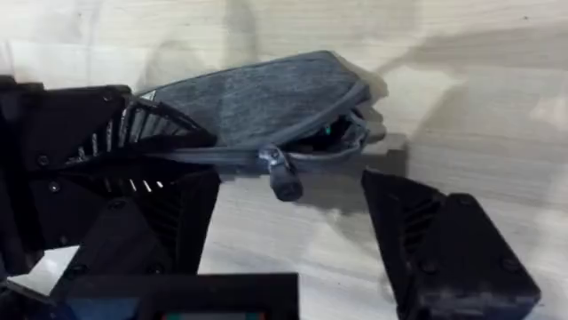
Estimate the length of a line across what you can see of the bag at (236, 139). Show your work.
Actual span ≈ 13.5 cm
Endpoints: (159, 156), (360, 114)
Apparent span = √((360 - 159)² + (156 - 114)²) = 205 px
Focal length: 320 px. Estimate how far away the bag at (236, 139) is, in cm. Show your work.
Distance from the camera = focal length · actual span / apparent span = 320 · 13.5 / 205 = 21.1 cm
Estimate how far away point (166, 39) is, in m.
0.301
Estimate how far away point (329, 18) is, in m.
0.247
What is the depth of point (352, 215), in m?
0.270
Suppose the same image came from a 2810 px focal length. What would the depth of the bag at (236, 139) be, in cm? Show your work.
Distance from the camera = focal length · actual span / apparent span = 2810 · 13.5 / 205 = 185.0 cm
